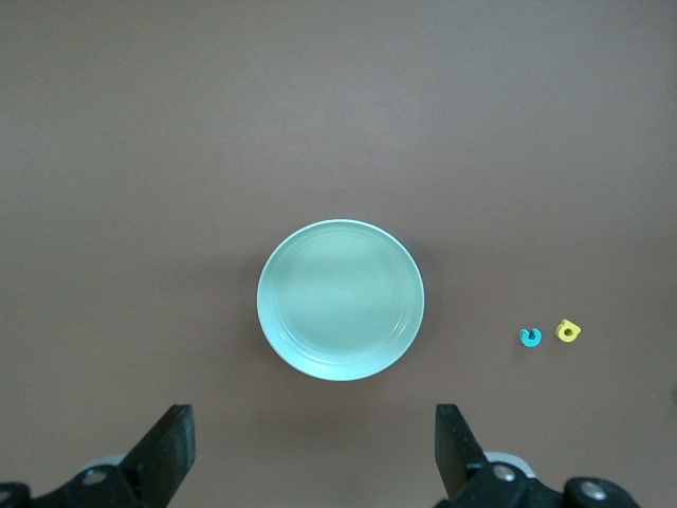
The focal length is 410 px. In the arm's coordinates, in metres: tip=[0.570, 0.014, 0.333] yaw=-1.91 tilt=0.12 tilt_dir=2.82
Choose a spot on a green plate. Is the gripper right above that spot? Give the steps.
Green plate: at (341, 301)
Going straight down, the gripper lands at: (332, 250)
Gap right in the image ≈ 0.009 m
Gap up in the image ≈ -0.062 m
Image right, in the arm's axes = (cos(yaw), sin(yaw)) = (cos(-1.91), sin(-1.91)) = (-0.333, -0.943)
Image up, in the arm's axes = (-sin(yaw), cos(yaw)) = (0.943, -0.333)
Move = gap right * image right + gap up * image up = 0.009 * (-0.333, -0.943) + (-0.062) * (0.943, -0.333) = (-0.061, 0.012) m
Target = tip + move = (0.570, 0.014) + (-0.061, 0.012) = (0.509, 0.026) m
Distance to move = sqrt((-0.061)^2 + 0.012^2) = 0.062 m
Lined up (within 0.02 m)? 0.062 >= 0.02, so no
